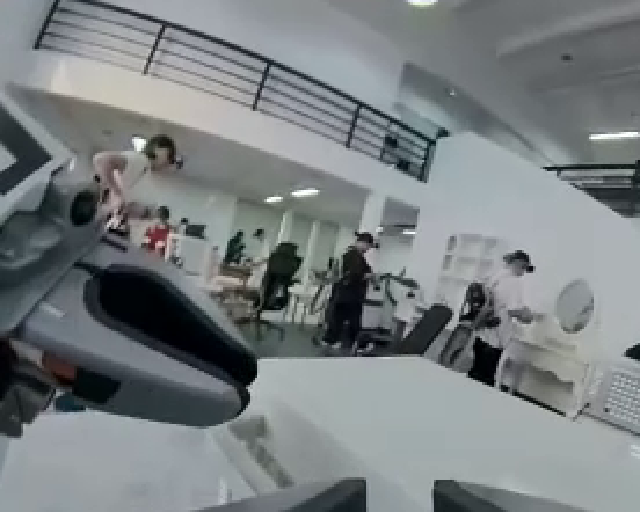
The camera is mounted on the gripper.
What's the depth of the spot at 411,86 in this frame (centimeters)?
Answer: 612.3 centimeters.
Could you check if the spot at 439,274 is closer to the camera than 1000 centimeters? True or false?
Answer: True.
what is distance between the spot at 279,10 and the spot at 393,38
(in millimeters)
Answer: 1870 millimeters.
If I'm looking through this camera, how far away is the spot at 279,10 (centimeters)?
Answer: 508.4 centimeters.
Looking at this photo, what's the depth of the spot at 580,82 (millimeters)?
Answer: 5179 millimeters.
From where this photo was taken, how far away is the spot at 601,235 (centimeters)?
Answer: 293.6 centimeters.
